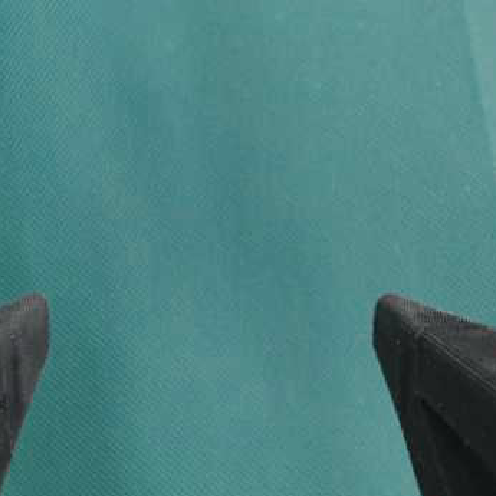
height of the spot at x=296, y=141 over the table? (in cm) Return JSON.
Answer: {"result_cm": 0.0}
